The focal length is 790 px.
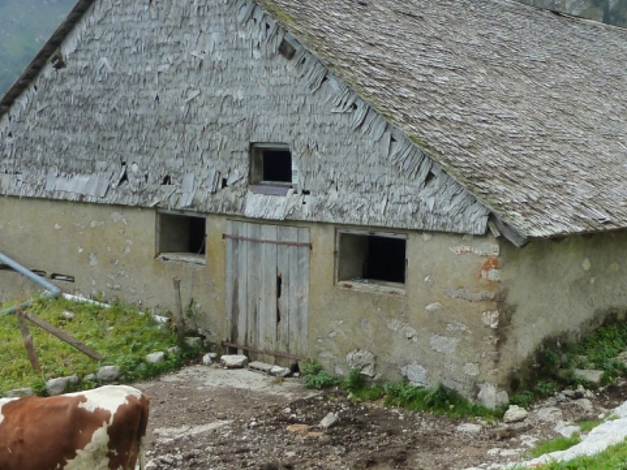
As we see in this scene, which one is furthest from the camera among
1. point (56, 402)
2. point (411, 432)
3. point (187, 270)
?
point (187, 270)

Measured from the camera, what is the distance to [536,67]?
1467 centimetres

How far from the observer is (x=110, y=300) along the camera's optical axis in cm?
1443

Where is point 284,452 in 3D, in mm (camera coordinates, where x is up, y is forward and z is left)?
(-2391, 8828, 292)

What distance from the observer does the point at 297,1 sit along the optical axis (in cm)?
1220

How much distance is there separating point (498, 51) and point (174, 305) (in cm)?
744

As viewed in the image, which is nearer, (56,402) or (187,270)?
(56,402)

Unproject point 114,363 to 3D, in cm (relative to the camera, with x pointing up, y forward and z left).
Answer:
(-184, 1187, 280)

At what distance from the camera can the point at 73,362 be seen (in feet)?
38.5

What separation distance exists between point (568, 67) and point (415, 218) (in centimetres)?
771

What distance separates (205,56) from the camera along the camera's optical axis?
1278 cm

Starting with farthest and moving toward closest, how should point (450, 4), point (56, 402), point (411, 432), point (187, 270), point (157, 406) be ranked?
point (450, 4)
point (187, 270)
point (157, 406)
point (411, 432)
point (56, 402)

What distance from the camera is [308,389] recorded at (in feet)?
36.1

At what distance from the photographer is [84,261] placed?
1483 centimetres

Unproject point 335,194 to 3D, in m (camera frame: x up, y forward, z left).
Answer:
(0.56, 10.92, -0.32)

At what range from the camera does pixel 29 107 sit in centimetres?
1580

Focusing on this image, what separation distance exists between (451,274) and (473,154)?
1644mm

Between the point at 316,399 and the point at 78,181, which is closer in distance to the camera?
the point at 316,399

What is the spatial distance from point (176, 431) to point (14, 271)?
7.77 meters

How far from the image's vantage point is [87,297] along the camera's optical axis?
14811 mm

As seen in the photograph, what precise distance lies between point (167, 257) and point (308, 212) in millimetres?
3295

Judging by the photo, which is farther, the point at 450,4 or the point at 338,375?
the point at 450,4

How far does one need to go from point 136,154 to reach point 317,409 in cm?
595
